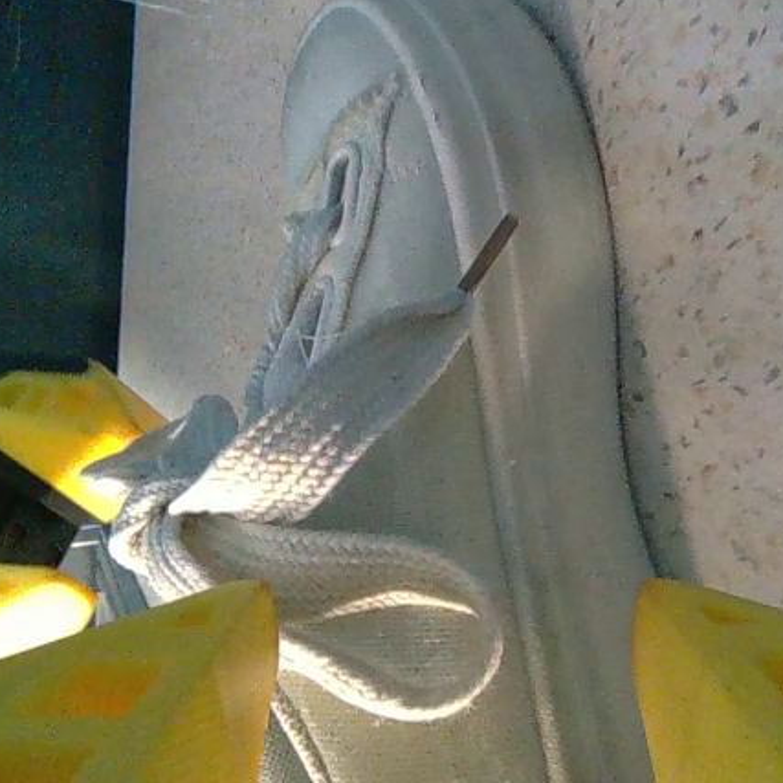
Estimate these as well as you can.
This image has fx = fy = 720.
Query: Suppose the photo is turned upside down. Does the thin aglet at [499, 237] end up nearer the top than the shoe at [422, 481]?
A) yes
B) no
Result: B) no
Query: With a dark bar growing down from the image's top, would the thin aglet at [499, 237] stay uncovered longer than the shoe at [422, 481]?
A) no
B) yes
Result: A) no
